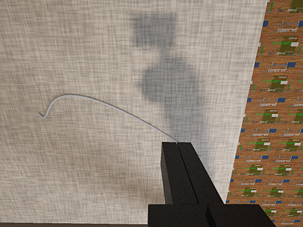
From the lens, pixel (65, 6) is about 0.23 meters away.
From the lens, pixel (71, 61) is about 0.26 meters away.
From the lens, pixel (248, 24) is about 0.24 meters away.
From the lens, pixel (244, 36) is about 0.24 meters away.
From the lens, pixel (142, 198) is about 0.35 meters away.
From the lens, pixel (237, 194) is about 1.14 meters away.
